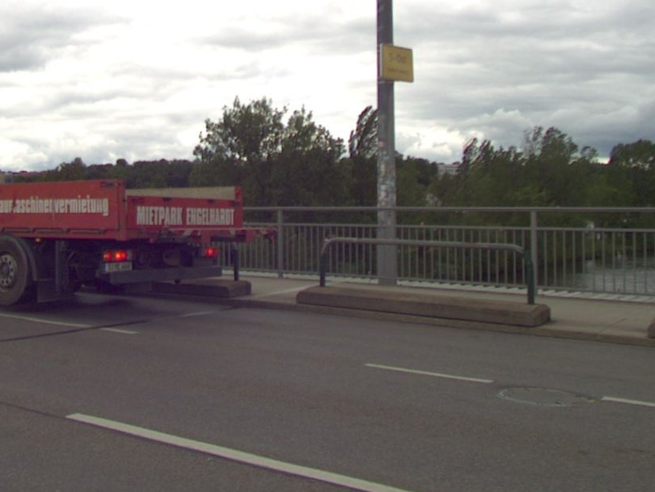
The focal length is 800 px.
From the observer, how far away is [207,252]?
1162 centimetres

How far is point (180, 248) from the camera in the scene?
11087 mm

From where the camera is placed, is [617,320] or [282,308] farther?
[282,308]

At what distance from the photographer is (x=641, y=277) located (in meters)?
12.6

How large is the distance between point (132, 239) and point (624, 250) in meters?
6.94

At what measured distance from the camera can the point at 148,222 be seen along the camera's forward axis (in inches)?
390

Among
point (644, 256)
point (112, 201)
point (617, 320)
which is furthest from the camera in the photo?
point (644, 256)

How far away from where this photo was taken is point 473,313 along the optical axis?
10414 mm

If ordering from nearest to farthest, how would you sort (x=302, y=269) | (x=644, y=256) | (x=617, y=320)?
(x=617, y=320)
(x=644, y=256)
(x=302, y=269)

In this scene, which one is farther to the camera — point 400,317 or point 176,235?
point 400,317

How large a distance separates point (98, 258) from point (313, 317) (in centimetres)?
298

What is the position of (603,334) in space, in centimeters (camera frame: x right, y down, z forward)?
(294, 91, 974)

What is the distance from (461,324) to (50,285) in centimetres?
536

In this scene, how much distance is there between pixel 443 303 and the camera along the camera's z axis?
1069cm

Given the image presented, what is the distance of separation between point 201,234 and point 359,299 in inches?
99.4

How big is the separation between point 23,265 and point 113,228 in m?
1.75

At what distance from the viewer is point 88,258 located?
10524 millimetres

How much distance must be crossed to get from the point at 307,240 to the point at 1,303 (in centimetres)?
589

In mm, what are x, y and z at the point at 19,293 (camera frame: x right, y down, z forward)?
(-4211, 661, 10532)

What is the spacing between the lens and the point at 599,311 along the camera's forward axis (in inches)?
438

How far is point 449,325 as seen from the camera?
10.3 metres

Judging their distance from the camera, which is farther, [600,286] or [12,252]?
[600,286]

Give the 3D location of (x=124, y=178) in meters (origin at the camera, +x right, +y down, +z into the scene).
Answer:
(-2.46, -0.79, 9.50)
